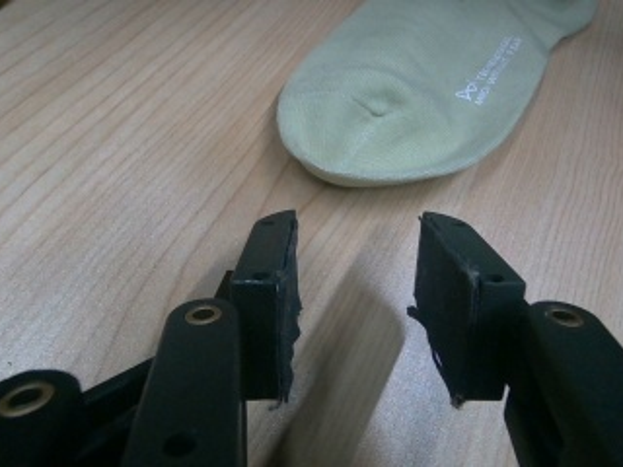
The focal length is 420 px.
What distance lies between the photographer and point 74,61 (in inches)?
5.17

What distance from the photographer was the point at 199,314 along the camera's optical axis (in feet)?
0.23

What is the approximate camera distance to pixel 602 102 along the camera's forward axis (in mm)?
173

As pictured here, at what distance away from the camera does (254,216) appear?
11.8cm

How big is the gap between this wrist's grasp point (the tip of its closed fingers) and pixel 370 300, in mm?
11

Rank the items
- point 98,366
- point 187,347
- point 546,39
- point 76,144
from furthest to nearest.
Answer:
point 546,39 > point 76,144 > point 98,366 > point 187,347

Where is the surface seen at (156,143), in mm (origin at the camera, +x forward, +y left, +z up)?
(123, 45, 26)

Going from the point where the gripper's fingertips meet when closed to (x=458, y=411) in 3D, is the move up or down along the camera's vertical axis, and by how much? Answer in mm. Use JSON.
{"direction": "down", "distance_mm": 37}

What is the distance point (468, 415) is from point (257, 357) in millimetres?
62

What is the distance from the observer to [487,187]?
13.9 centimetres

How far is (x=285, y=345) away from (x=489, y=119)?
0.12m

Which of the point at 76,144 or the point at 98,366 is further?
the point at 76,144

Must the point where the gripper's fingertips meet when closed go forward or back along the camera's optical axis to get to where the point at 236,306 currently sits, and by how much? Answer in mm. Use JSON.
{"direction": "back", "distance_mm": 42}

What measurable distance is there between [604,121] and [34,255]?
20.3cm

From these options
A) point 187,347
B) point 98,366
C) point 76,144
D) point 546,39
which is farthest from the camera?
point 546,39

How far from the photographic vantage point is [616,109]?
0.566 ft

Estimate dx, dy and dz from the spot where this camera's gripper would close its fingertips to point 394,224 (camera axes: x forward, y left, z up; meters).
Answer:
(0.013, -0.013, 0.010)

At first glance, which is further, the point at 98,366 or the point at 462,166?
the point at 462,166

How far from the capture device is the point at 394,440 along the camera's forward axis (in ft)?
0.32

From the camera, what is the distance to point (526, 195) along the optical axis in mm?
141

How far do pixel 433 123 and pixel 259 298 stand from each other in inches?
3.88

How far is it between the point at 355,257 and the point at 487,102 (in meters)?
0.09

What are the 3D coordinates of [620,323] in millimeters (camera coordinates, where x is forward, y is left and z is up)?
(125, -93, -27)

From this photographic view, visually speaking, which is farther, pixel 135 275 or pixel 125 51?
pixel 125 51

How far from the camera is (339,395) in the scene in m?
0.10

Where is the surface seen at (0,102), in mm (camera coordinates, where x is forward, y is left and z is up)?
(120, 87, 37)
